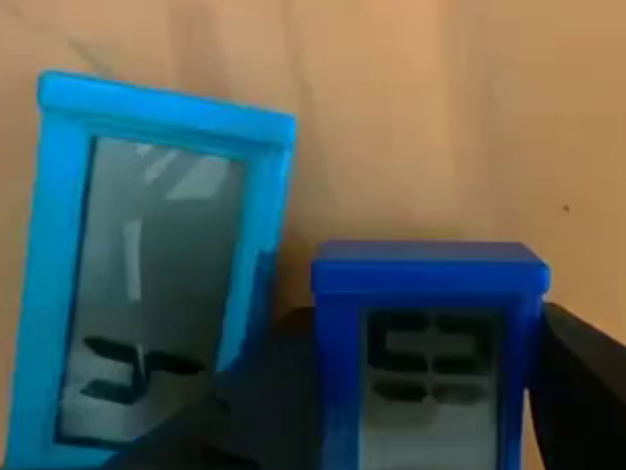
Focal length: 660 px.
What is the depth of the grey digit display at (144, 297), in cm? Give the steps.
True size ≈ 2.0 cm
Edge pixels: (77, 288), (223, 308)
Apparent size = √((223 − 77)² + (308 − 288)²) = 147 px
Distance from the camera = focal length × true size ÷ apparent size = 660 × 2.0 ÷ 147 = 9.0 cm
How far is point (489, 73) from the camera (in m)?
0.108
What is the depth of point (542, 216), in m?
0.113
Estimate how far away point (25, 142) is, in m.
0.102
